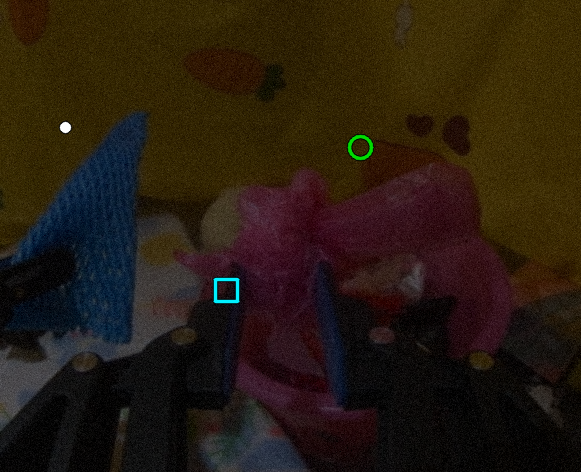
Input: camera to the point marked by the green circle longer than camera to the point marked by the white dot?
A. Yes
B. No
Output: A
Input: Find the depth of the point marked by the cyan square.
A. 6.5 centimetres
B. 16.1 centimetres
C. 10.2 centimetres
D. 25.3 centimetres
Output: C
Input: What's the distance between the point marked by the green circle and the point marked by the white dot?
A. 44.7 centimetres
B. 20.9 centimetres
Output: A
